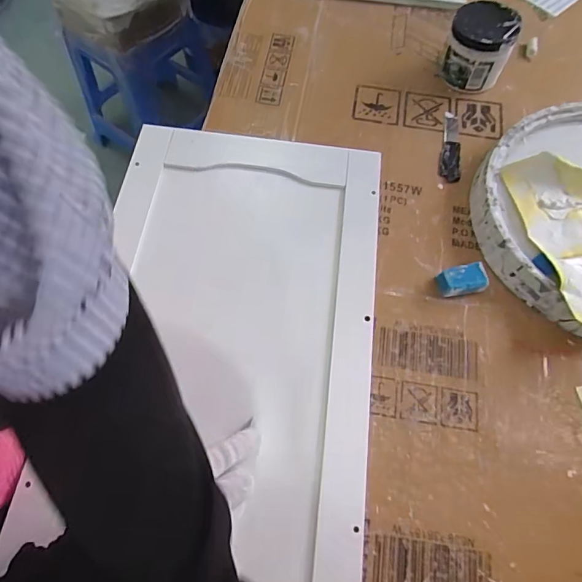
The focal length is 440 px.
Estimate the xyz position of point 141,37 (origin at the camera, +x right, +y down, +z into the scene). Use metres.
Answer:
(-0.359, -0.610, 1.061)

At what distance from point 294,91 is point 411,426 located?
437mm

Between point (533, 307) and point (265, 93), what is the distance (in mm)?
416

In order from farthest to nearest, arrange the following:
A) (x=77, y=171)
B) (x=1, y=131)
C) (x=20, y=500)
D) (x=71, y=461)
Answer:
1. (x=20, y=500)
2. (x=71, y=461)
3. (x=77, y=171)
4. (x=1, y=131)

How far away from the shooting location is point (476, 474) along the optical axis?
402mm

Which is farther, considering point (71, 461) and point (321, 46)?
point (321, 46)

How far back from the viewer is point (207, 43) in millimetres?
1389

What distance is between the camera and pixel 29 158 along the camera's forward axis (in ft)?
0.479

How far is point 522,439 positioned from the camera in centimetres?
41.3

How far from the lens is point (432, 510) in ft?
1.282

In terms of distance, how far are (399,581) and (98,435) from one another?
287 millimetres

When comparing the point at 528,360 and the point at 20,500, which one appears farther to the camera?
the point at 528,360

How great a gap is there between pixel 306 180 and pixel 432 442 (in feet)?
1.031

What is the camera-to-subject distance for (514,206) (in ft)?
1.589

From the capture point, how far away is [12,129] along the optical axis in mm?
144

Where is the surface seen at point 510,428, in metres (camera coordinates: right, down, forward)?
(0.208, 0.130, 0.418)

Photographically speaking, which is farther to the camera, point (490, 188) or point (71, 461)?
point (490, 188)

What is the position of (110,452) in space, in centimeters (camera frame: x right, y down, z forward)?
(-9.6, 8.6, 23.5)

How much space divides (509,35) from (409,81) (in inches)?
4.79

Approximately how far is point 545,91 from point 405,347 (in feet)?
1.344

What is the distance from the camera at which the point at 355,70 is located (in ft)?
1.917

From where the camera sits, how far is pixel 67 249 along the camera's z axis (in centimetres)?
15.4

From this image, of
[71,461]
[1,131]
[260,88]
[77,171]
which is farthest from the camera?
[260,88]
